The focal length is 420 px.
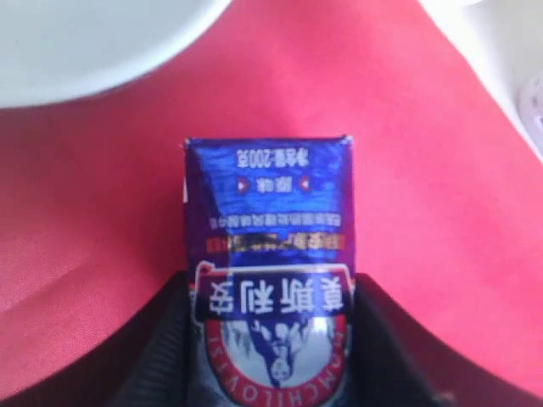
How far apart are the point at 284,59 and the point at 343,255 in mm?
80

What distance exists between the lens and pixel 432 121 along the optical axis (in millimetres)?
152

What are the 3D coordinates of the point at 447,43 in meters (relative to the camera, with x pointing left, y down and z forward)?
(-0.066, -0.053, 0.156)

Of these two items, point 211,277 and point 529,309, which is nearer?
point 211,277

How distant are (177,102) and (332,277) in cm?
8.2

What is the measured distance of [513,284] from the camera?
147 mm

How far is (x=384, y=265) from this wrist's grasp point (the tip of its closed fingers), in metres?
0.04

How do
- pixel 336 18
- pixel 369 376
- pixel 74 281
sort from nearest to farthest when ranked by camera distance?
pixel 369 376 < pixel 74 281 < pixel 336 18

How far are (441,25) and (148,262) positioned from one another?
14.5 cm

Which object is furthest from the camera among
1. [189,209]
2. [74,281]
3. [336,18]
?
[336,18]

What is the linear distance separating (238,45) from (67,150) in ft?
0.22

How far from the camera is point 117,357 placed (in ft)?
0.24

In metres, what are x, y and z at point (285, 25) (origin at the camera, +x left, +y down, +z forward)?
(-0.006, -0.059, 0.152)

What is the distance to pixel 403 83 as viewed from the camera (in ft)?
0.50

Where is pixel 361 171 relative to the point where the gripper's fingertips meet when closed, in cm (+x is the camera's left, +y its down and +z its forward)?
(-3.1, -3.9, 2.8)

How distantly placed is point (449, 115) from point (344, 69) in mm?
42

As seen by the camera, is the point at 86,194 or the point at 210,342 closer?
the point at 210,342

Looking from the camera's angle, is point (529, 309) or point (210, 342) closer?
point (210, 342)

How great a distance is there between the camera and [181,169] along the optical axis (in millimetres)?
141

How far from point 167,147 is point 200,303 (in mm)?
62

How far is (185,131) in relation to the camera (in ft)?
0.47

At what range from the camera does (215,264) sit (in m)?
0.10

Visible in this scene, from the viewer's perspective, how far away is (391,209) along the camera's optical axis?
147 millimetres

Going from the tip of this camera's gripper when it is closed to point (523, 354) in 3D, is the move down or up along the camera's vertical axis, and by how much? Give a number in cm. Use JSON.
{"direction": "down", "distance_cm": 2.3}

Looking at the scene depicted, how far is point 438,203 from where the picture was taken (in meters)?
0.15

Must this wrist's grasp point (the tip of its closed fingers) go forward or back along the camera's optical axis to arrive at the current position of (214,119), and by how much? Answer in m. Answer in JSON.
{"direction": "forward", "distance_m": 0.025}

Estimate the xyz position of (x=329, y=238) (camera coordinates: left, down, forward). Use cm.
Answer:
(-1.4, 1.2, 10.1)
